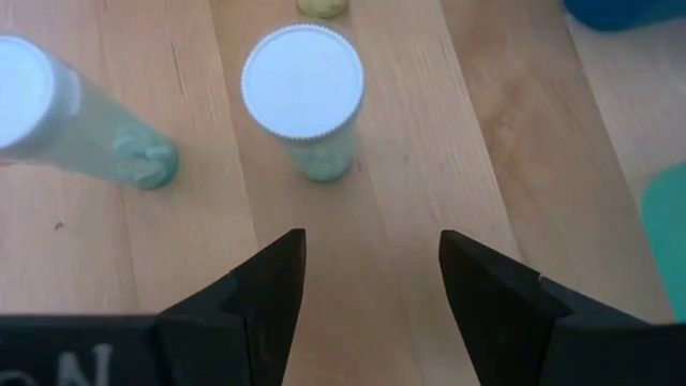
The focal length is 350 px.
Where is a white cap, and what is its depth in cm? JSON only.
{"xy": [303, 73], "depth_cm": 7.4}
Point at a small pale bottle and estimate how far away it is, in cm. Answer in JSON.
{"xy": [70, 130], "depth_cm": 8.0}
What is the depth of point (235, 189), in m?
0.132
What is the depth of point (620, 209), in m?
0.129
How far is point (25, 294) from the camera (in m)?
0.126
